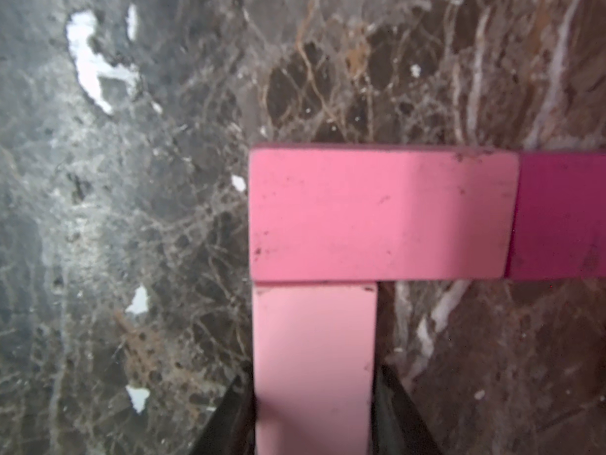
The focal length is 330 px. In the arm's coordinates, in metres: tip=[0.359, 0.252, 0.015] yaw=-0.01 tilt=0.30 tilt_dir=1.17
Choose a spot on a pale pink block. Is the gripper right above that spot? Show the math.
Pale pink block: pixel (315, 329)
Where the gripper would land: (314, 381)
Error right in the picture ~ -0.001 m
Error up in the picture ~ 0.022 m
Picture right, in the arm's axes = (cos(yaw), sin(yaw)) = (cos(-0.01), sin(-0.01)) = (1.000, -0.010)
Picture up, in the arm's axes = (-sin(yaw), cos(yaw)) = (0.010, 1.000)
Move = error right * picture right + error up * picture up = -0.001 * (1.000, -0.010) + 0.022 * (0.010, 1.000) = (-0.001, 0.022) m
New position = tip + move = (0.359, 0.252) + (-0.001, 0.022) = (0.358, 0.274) m
Length of the move = sqrt((-0.001)**2 + 0.022**2) = 0.022 m
Lined up (within 0.02 m)? 0.022 >= 0.02, so no
